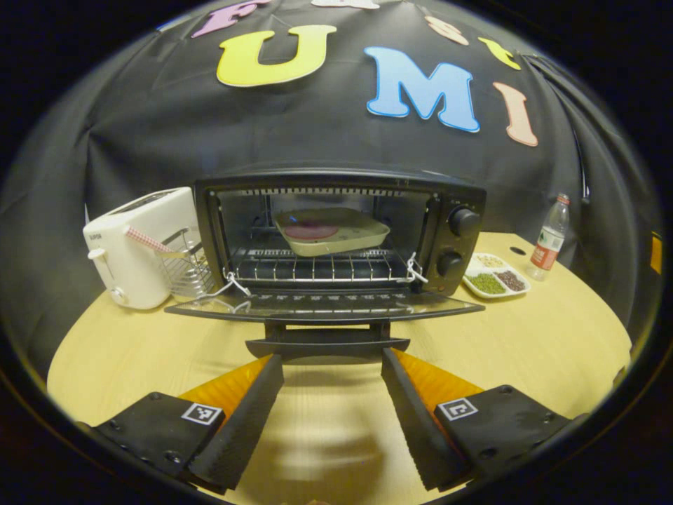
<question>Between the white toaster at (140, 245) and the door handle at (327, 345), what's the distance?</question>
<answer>Approximately 30.1 cm.</answer>
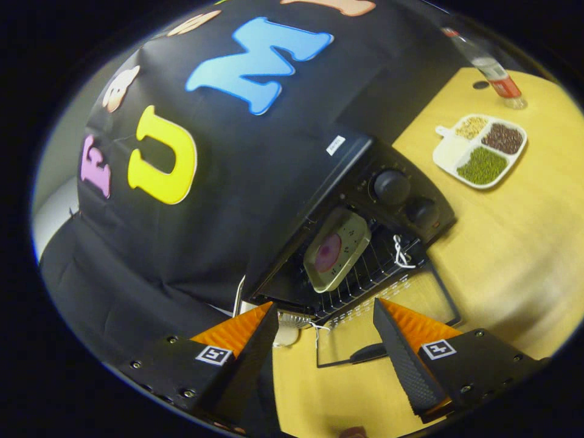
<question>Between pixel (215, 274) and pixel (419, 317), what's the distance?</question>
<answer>Approximately 77.1 cm.</answer>
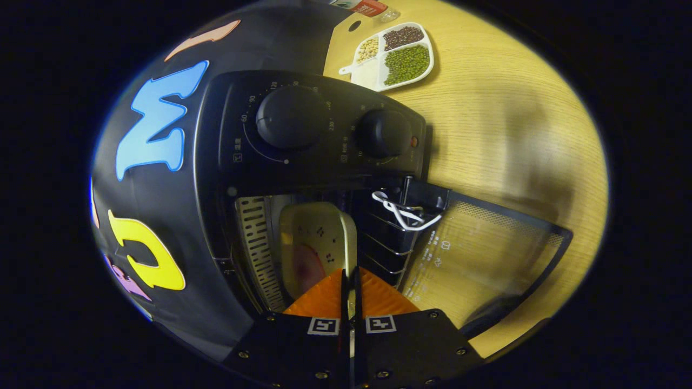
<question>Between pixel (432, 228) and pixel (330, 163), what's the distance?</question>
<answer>Approximately 13.7 cm.</answer>
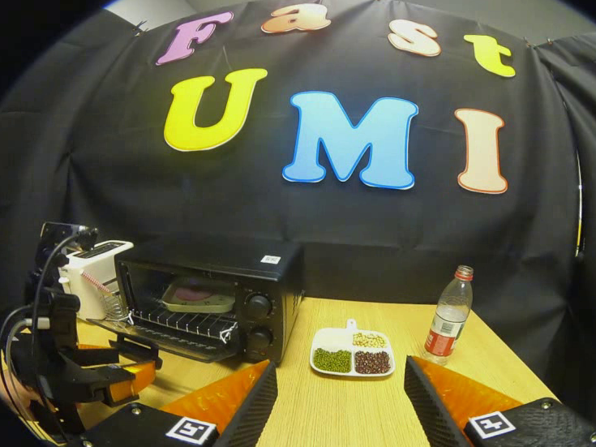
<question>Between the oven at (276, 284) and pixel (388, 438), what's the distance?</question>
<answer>Approximately 29.8 cm.</answer>
